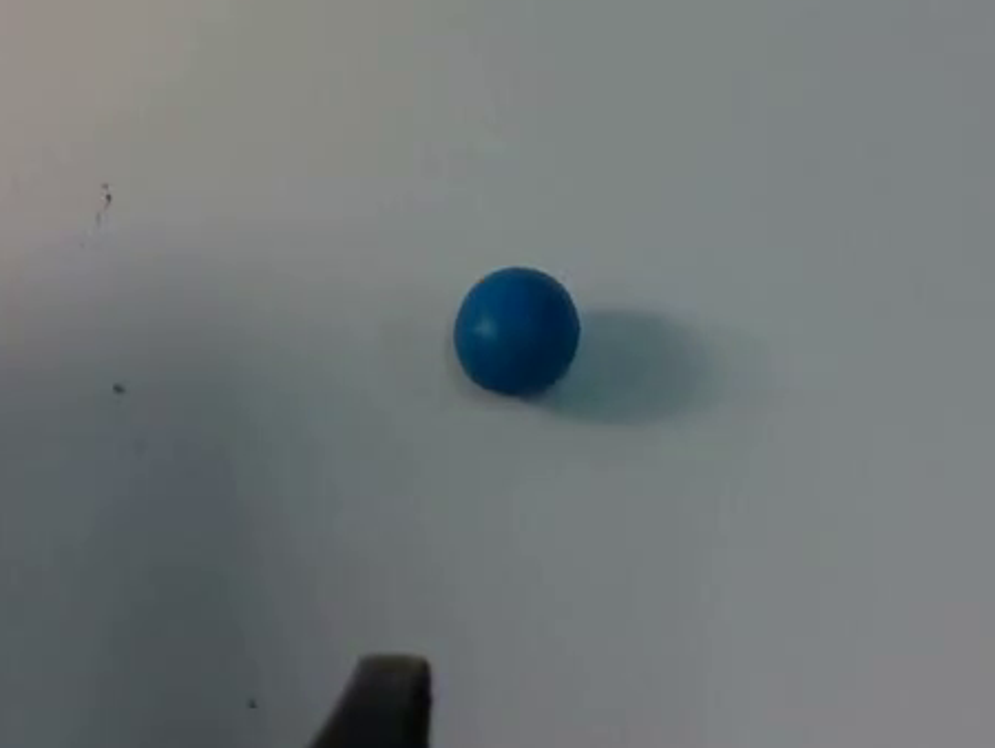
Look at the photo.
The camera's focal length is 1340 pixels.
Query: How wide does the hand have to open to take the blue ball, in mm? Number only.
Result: 42
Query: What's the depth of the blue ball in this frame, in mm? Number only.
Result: 443
